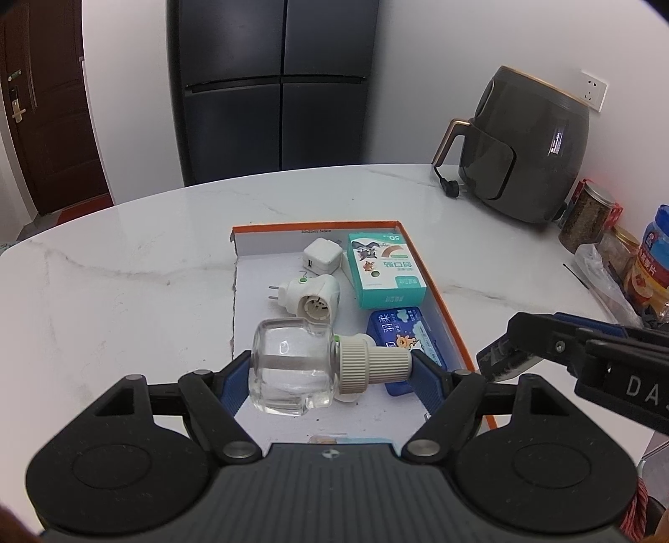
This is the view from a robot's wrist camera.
The extra depth of point (296, 100) over point (533, 121) is 736 millimeters.
Point (520, 75) is at a depth of 392 millimeters.
The distance between the camera and point (124, 158) comes out to 989 millimeters.
The depth of point (391, 522) is 40 millimeters.
